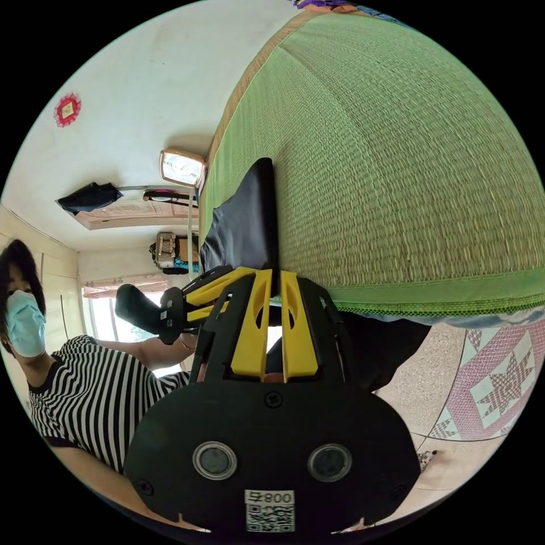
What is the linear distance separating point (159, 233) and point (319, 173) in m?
2.750

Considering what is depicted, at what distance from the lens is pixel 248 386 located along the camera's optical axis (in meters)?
0.048

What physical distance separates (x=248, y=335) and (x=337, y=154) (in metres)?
0.176

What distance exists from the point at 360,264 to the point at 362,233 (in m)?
0.025

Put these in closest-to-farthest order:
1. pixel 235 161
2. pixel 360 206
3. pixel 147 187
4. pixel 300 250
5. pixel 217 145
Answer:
pixel 360 206 < pixel 300 250 < pixel 235 161 < pixel 217 145 < pixel 147 187

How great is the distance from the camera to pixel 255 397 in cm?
4.5

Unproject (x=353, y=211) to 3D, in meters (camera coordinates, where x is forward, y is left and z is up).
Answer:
(0.121, -0.066, 0.056)

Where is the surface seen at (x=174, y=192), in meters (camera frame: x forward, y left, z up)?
(1.184, 0.934, 0.772)

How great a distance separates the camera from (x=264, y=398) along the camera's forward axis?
45mm

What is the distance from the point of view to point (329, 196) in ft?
0.463

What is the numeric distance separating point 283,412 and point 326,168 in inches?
7.55

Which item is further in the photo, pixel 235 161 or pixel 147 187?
pixel 147 187

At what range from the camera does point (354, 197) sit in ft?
0.387

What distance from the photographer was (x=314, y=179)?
0.157 m

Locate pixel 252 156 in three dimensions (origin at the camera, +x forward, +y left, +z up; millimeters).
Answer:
(300, 53, 271)

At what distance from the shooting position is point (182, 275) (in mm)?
2850

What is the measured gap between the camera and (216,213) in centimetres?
50.5

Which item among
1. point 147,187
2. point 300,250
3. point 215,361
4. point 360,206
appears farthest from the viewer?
point 147,187

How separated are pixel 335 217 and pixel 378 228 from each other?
4.6 cm

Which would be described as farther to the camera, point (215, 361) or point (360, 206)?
point (360, 206)

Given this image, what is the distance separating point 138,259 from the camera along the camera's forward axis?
2422mm

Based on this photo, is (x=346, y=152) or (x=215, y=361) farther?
(x=346, y=152)

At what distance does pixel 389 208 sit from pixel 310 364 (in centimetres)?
11.5
